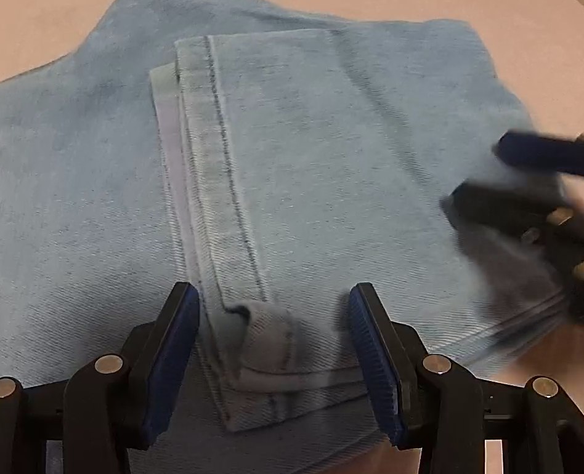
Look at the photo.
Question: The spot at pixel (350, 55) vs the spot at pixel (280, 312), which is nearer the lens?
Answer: spot at pixel (280, 312)

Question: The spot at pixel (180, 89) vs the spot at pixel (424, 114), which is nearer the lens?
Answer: spot at pixel (180, 89)

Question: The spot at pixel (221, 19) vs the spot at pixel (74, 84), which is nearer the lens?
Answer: spot at pixel (74, 84)

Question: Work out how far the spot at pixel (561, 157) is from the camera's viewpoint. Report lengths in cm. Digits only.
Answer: 14.5

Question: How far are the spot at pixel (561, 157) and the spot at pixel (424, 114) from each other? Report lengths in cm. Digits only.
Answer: 7.3

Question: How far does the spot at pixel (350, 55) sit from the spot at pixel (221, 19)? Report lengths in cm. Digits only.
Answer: 7.0

